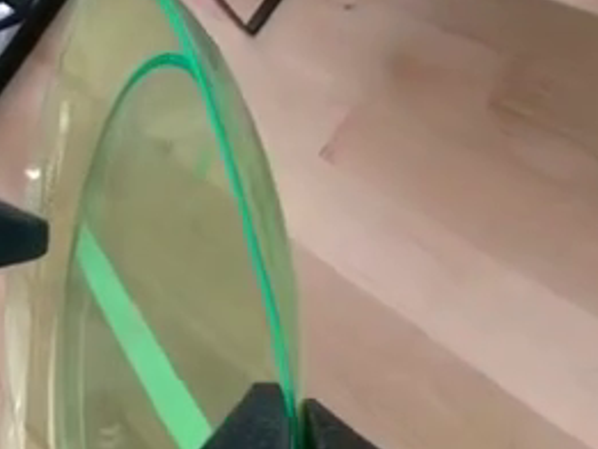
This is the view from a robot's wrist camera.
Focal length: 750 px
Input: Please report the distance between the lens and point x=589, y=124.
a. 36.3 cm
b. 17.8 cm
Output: a.
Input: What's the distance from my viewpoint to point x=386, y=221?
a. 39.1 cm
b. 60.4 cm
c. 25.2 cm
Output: a.
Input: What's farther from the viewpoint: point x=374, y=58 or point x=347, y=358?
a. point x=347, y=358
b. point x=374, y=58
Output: b.
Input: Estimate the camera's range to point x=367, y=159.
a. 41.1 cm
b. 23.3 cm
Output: a.
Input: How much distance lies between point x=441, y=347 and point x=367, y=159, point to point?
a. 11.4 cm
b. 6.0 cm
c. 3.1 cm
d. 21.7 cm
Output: a.
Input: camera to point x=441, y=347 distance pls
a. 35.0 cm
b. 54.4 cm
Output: a.
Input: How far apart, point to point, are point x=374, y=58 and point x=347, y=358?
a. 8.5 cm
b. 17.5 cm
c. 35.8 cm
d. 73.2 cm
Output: b.
